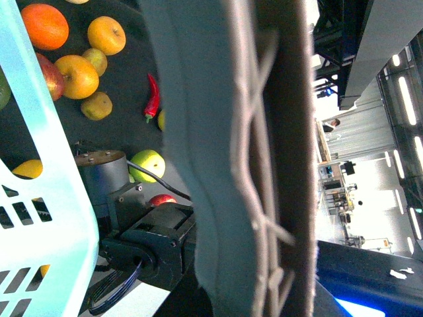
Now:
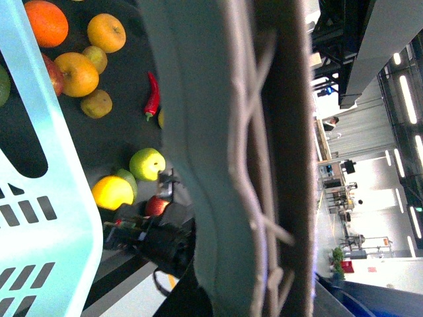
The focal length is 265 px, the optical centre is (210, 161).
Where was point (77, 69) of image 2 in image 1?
[77, 71]
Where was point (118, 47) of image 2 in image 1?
[118, 50]
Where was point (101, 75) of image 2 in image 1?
[101, 77]
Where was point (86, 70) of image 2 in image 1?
[87, 73]
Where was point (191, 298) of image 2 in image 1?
on the gripper
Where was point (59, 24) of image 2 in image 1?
[59, 27]
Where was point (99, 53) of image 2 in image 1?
[99, 56]
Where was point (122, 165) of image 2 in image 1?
hidden
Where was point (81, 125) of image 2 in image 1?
[81, 127]
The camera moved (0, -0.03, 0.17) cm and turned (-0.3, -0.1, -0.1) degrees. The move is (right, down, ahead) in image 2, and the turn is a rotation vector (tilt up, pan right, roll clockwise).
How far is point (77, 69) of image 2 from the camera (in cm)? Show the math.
Match in image 1: (77, 71)
Lens distortion: small
With the camera's turn undone = (77, 71) rotated by (0.3, 0.1, 0.1) degrees = (77, 69)
Shift in x = 77 − 77 = 0 px, too small to triangulate
Depth ≈ 46.4 cm
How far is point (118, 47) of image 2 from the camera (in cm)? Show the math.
Match in image 1: (118, 50)
Lens distortion: small
With the camera's turn undone = (118, 50) rotated by (0.3, 0.1, 0.1) degrees = (119, 48)
Shift in x = 119 − 118 = 1 px, too small to triangulate
Depth ≈ 59.8 cm
